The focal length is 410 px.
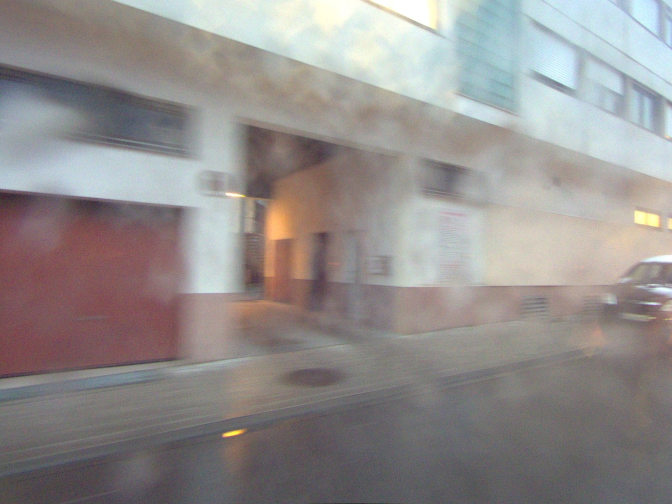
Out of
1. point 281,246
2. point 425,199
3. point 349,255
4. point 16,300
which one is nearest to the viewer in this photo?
point 16,300

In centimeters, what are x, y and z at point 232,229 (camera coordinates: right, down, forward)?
(-154, -33, 628)

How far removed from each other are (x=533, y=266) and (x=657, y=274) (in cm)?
282

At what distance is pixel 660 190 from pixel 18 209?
18.2 m

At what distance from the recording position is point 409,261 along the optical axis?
8116mm

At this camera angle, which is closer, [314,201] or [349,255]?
[349,255]

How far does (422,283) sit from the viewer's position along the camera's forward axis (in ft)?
27.2

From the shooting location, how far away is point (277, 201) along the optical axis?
1352 centimetres

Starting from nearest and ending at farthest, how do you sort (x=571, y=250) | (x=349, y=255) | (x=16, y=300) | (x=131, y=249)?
(x=16, y=300) → (x=131, y=249) → (x=349, y=255) → (x=571, y=250)

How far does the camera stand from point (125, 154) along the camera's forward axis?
5560 millimetres

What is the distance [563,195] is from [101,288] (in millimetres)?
10989

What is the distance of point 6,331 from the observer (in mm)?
5148

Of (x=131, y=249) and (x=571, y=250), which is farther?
(x=571, y=250)

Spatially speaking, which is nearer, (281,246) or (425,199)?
(425,199)

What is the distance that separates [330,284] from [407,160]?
12.4 feet

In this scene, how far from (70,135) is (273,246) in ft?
28.3

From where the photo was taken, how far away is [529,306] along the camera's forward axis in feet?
33.7

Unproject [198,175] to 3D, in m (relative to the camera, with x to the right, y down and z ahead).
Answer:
(-1.96, -1.04, 6.03)

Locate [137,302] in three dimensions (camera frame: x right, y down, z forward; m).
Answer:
(-2.74, 0.67, 5.88)

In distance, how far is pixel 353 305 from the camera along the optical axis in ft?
32.6

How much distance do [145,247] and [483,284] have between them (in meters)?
6.94

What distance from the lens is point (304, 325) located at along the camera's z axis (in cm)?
881

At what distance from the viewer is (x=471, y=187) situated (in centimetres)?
967
